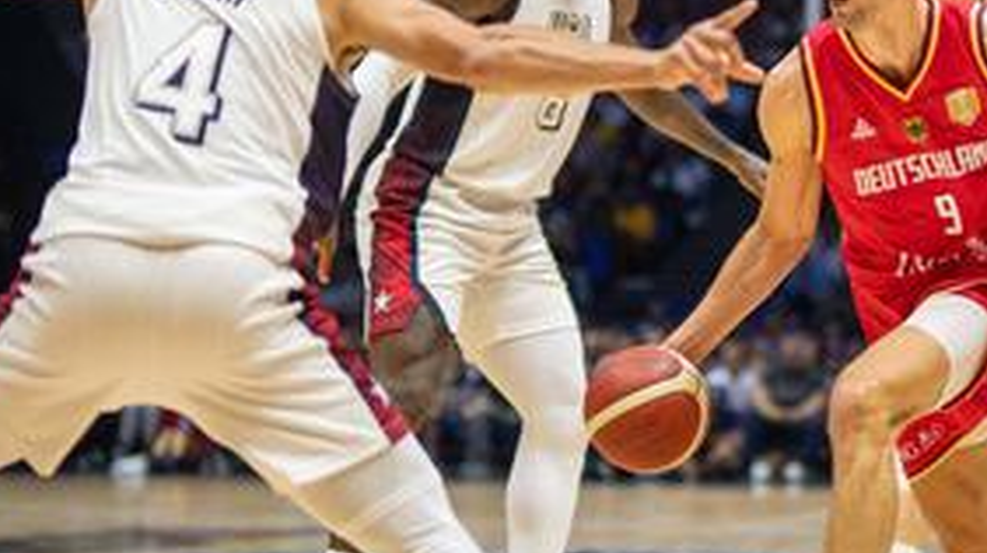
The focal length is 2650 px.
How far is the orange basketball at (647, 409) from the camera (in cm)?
600.4
